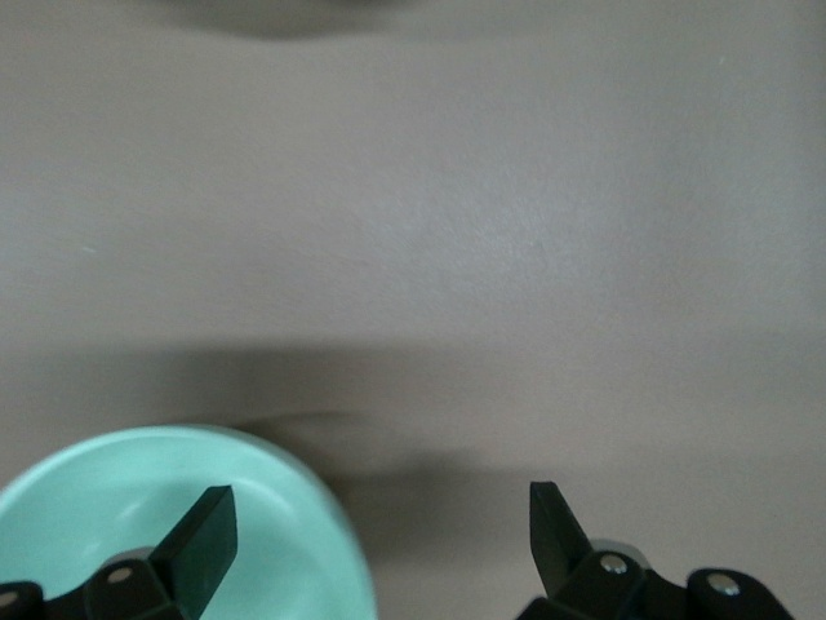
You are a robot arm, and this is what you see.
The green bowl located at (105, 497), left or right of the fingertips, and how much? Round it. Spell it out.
Left: ten centimetres
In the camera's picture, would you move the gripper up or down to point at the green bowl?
Down
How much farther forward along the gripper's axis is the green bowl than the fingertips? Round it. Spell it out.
Two centimetres
